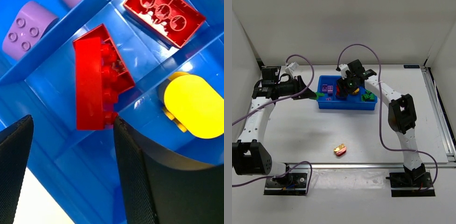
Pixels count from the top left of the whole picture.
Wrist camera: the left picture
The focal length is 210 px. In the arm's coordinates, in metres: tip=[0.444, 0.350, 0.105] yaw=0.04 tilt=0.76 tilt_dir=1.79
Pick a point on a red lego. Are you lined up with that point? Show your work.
Red lego: pixel (95, 85)
Where the gripper would land if lowered vertically: (72, 120)
Error right in the image: about 0.016 m
Error up in the image: about 0.024 m
Image right, in the arm's axes = (cos(yaw), sin(yaw)) = (cos(0.04), sin(0.04)) = (0.999, 0.040)
Image up, in the arm's axes = (-sin(yaw), cos(yaw)) = (-0.040, 0.999)
Move = error right * image right + error up * image up = 0.016 * (0.999, 0.040) + 0.024 * (-0.040, 0.999) = (0.015, 0.025) m
Target = tip + move = (0.444, 0.350) + (0.015, 0.025) = (0.459, 0.375) m
Length of the move = sqrt(0.015^2 + 0.025^2) = 0.029 m
Lined up (within 0.02 m)? 0.029 >= 0.02, so no
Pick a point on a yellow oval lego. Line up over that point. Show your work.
Yellow oval lego: pixel (197, 105)
Where the gripper would land if lowered vertically: (72, 120)
Error right in the image: about 0.098 m
Error up in the image: about 0.005 m
Image right, in the arm's axes = (cos(yaw), sin(yaw)) = (cos(0.04), sin(0.04)) = (0.999, 0.040)
Image up, in the arm's axes = (-sin(yaw), cos(yaw)) = (-0.040, 0.999)
Move = error right * image right + error up * image up = 0.098 * (0.999, 0.040) + 0.005 * (-0.040, 0.999) = (0.098, 0.009) m
Target = tip + move = (0.444, 0.350) + (0.098, 0.009) = (0.542, 0.359) m
Length of the move = sqrt(0.098^2 + 0.009^2) = 0.098 m
Already lined up (within 0.02 m)? 0.098 >= 0.02, so no
